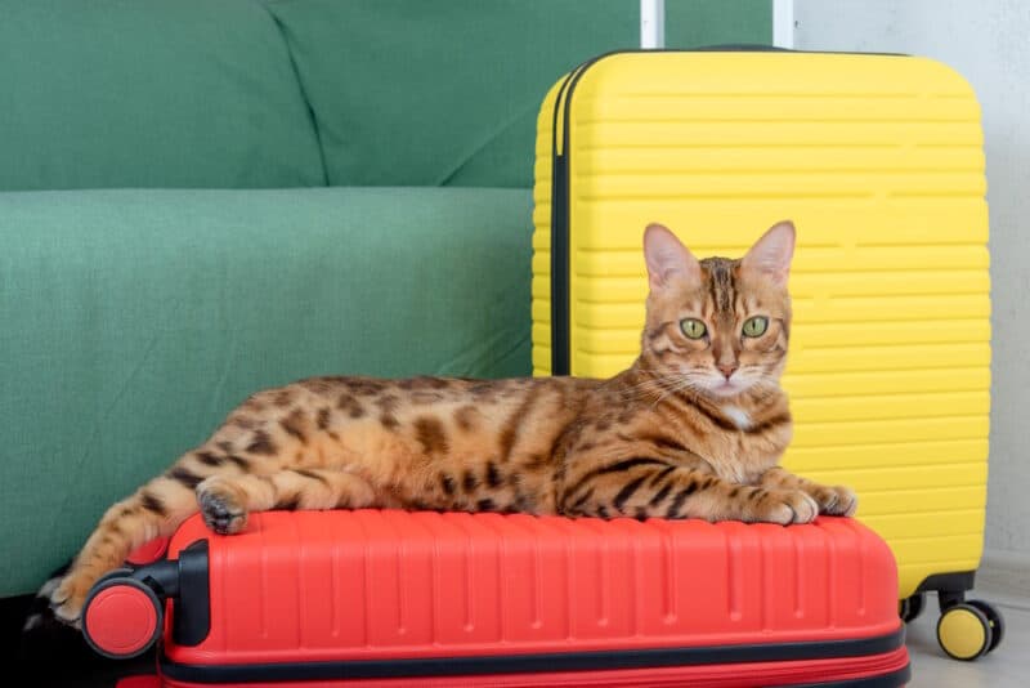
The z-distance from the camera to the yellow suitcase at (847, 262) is 1.77 m.
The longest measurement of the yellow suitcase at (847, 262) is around 0.60 m.
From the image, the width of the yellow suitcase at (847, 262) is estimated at 0.41 m.
